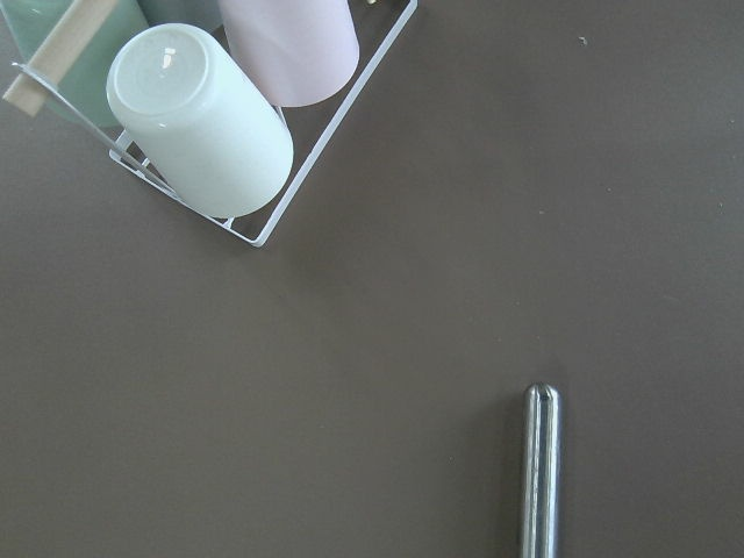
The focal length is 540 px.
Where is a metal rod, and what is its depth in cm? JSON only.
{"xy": [541, 467], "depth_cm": 34.0}
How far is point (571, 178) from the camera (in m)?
0.388
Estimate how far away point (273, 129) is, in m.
0.284
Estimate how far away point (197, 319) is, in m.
0.385
